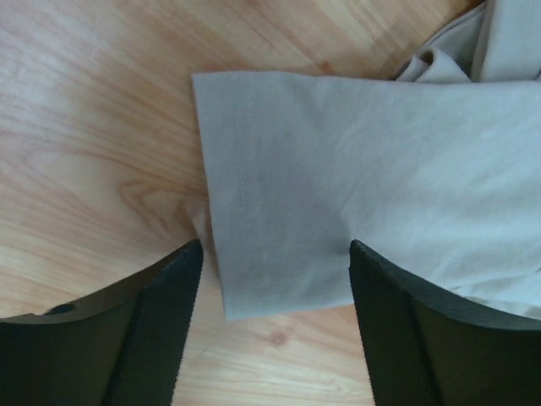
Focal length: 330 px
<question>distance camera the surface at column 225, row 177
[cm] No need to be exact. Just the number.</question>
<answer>14</answer>
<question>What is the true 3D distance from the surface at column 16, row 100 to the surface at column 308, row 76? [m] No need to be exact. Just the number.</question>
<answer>0.10</answer>
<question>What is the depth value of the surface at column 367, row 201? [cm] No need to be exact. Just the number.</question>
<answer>14</answer>
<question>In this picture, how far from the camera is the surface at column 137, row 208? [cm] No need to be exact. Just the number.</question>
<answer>13</answer>
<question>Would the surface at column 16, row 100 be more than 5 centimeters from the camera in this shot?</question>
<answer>Yes.</answer>
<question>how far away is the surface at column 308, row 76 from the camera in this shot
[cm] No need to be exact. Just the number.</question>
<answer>13</answer>
